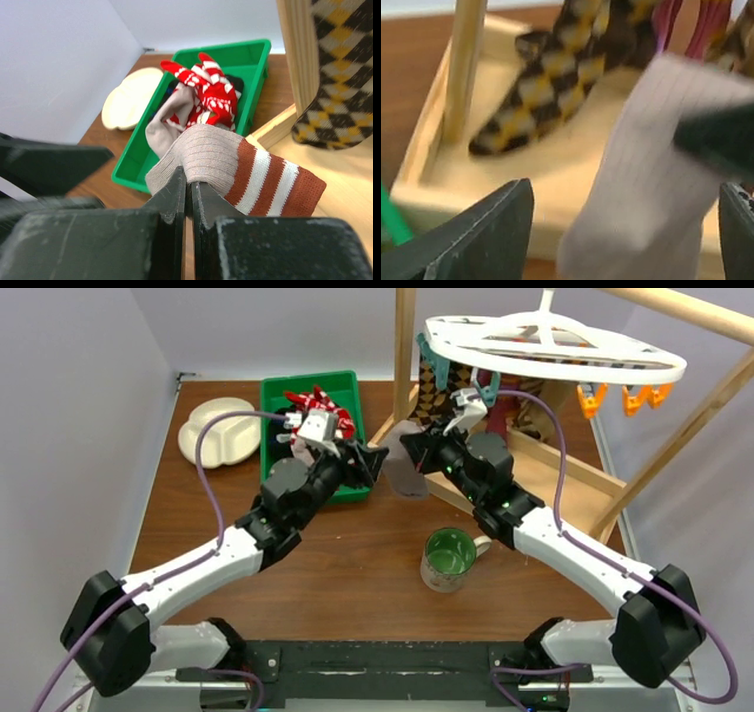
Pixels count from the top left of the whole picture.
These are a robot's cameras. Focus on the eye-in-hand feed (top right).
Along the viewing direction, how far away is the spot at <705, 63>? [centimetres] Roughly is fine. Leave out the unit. 49
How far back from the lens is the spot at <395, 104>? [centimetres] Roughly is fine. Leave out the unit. 50
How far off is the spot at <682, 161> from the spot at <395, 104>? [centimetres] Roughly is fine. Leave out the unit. 37
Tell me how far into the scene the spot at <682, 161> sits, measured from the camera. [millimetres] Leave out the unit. 193
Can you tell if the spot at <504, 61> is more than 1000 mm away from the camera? No
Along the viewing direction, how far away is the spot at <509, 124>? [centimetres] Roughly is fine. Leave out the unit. 42
